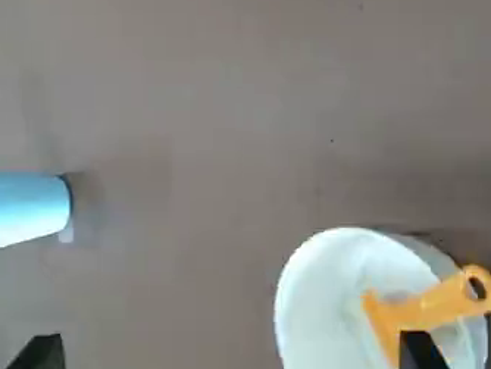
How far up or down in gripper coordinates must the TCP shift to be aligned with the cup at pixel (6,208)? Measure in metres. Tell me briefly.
Move 0.051 meters down.
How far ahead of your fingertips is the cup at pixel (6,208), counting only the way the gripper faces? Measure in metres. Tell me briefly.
I'd say 0.352 meters.
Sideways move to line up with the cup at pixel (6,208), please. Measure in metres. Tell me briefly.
0.229 meters left, roughly.
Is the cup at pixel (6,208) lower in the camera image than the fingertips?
No.
